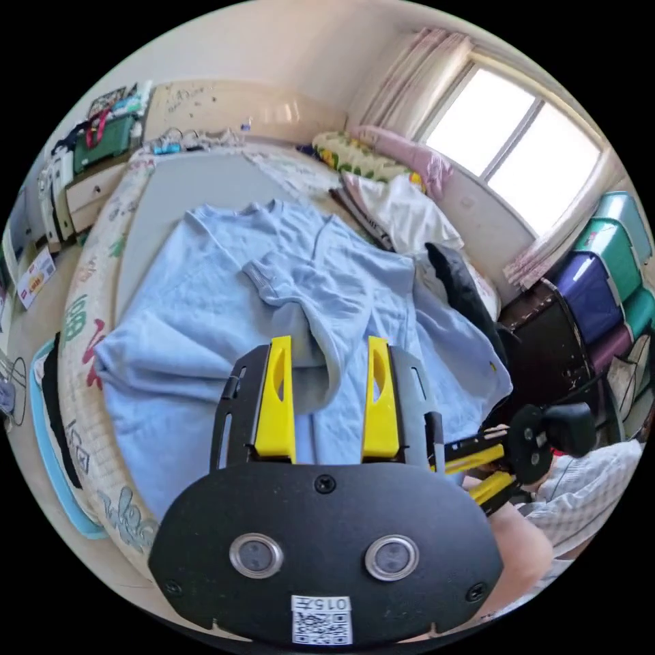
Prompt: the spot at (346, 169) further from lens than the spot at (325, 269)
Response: yep

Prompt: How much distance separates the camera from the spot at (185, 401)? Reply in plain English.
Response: Approximately 152 mm.

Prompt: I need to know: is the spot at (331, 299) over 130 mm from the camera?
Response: yep

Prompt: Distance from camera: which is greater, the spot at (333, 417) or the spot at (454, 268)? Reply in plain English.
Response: The spot at (454, 268) lies farther out.

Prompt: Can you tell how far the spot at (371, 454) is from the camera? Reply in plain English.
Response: 60 mm.

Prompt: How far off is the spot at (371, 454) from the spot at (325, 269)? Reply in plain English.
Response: They're about 311 mm apart.

